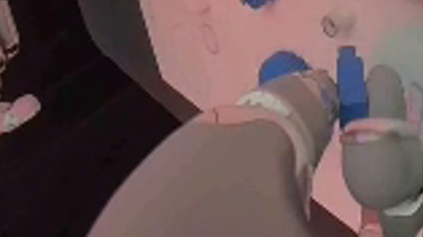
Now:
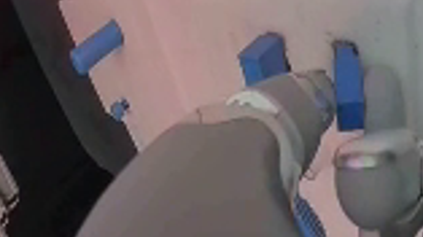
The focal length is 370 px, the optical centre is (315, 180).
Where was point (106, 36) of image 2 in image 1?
out of view
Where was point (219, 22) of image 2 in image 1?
out of view
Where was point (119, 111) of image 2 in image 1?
out of view
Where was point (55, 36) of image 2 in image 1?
out of view
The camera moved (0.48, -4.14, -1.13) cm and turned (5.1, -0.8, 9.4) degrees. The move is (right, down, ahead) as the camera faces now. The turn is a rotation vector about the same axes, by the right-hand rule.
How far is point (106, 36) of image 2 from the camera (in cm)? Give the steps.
Match in image 1: out of view, so can't triangulate
Estimated depth ≈ 21.6 cm
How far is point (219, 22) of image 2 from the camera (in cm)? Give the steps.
Match in image 1: out of view, so can't triangulate
Estimated depth ≈ 18.0 cm
